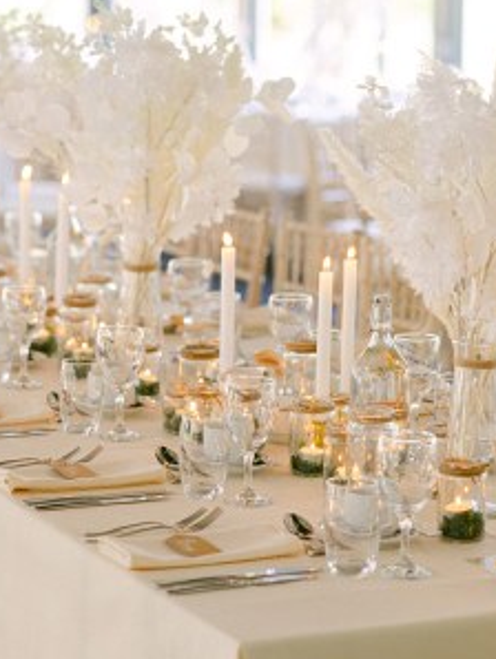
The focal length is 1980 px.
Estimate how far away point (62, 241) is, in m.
4.648
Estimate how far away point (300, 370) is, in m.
3.777
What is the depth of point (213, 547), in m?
2.919
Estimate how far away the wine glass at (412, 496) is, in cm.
298.0
